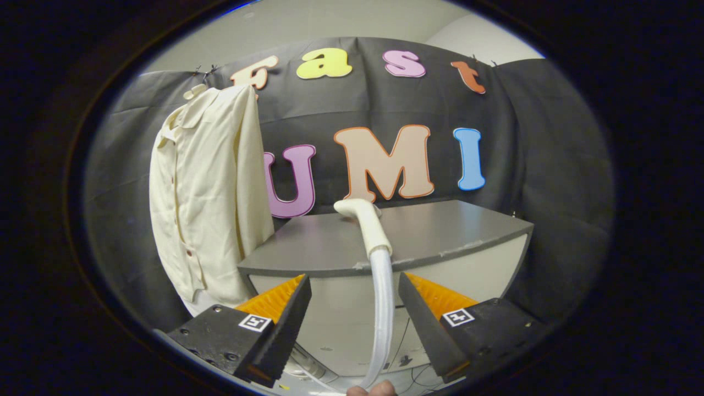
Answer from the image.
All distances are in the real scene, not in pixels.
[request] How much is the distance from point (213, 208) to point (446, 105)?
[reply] About 34.0 inches
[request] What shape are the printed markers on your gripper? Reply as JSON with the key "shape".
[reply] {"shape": "square"}
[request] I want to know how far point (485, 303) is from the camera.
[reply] About 2.6 inches
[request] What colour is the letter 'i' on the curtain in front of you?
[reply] Light blue
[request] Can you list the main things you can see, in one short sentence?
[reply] I can see a hanging shirt, a grey-topped cabinet, a steamer-like nozzle on a hose, colourful letters on a dark curtain, and some fingertips.
